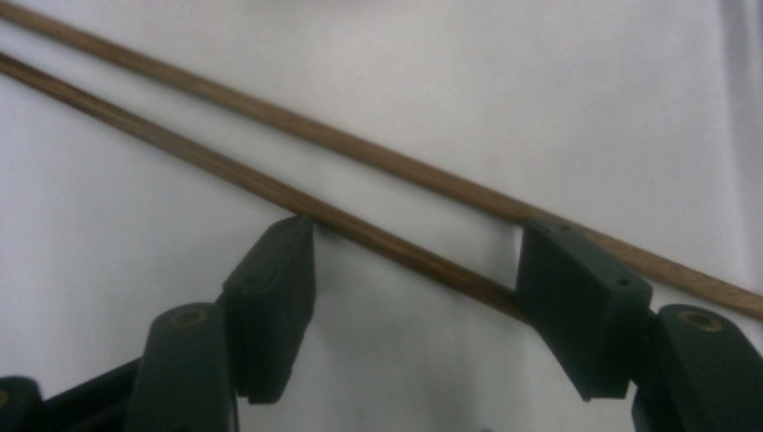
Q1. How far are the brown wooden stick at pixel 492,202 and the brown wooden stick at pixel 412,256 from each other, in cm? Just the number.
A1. 2.7

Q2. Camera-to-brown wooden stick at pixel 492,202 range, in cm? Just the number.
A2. 10.9

